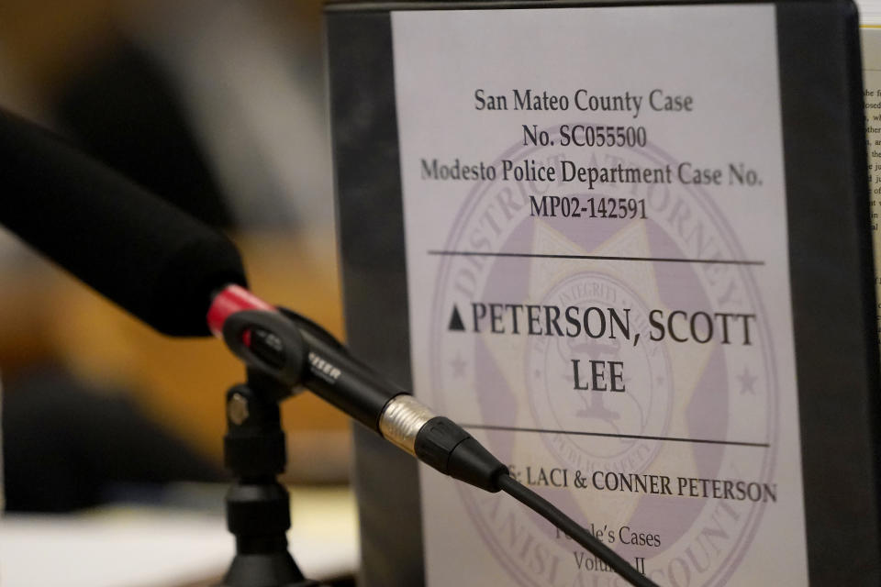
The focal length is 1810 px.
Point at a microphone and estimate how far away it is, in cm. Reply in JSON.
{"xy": [348, 384], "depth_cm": 62.9}
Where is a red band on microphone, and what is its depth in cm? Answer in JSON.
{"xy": [232, 306], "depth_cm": 67.7}
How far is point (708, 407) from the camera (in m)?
0.603
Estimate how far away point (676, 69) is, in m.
0.589
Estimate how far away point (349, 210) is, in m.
0.663
